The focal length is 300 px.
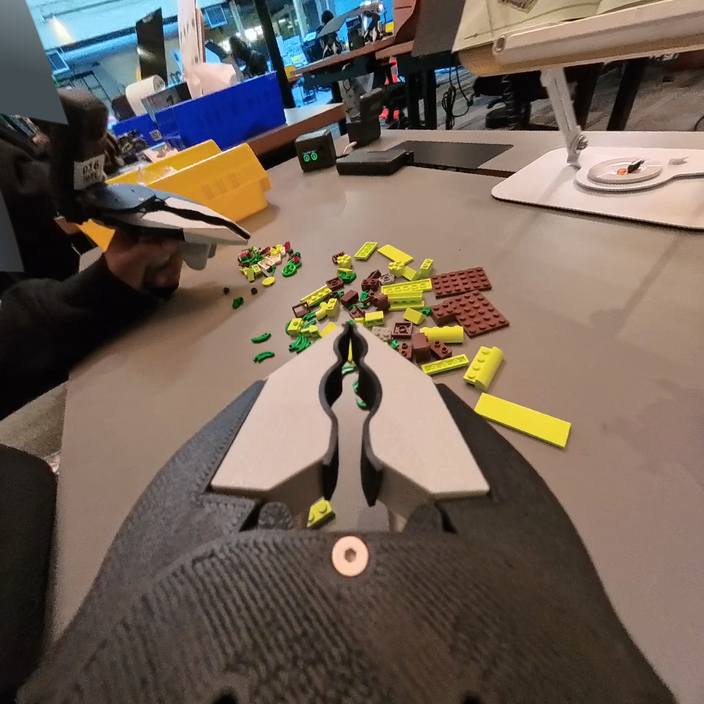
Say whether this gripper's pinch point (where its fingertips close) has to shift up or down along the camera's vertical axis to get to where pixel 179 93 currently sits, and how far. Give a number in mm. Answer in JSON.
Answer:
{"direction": "up", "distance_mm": 761}

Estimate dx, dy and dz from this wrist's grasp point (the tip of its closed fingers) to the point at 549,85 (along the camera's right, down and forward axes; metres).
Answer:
(0.198, -0.252, 0.143)

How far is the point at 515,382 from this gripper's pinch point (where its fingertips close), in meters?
0.12

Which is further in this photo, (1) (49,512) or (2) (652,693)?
(1) (49,512)

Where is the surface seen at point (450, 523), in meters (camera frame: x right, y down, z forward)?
(0.020, 0.034, 0.059)

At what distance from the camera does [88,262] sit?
580 millimetres

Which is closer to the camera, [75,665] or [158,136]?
[75,665]

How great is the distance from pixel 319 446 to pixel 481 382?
5.89 inches

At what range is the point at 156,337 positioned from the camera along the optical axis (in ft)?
1.11

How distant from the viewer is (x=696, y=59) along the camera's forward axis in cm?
240.4

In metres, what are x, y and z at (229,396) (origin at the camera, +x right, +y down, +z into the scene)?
(-0.103, 0.037, 0.247)

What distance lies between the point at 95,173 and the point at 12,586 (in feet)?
1.16

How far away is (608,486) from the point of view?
14.4cm

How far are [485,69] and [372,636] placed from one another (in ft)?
1.44

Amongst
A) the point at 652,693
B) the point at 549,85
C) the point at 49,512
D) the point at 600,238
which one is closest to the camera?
the point at 652,693

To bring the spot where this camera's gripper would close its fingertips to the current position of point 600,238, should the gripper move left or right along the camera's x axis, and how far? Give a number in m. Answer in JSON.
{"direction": "right", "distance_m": 0.228}

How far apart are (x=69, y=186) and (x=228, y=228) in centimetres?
14.7

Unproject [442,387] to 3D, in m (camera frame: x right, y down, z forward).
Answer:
(0.029, 0.011, 0.094)

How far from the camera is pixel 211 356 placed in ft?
0.95

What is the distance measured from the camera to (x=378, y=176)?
530 millimetres

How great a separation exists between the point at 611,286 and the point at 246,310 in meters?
0.34

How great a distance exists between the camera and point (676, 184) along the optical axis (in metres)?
0.29

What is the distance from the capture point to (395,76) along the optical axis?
9.691 feet

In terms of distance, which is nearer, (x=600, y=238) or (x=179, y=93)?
(x=600, y=238)

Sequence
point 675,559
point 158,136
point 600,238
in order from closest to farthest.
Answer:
point 675,559, point 600,238, point 158,136

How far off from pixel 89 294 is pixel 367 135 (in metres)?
0.65

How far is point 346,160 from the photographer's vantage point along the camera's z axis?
1.854ft
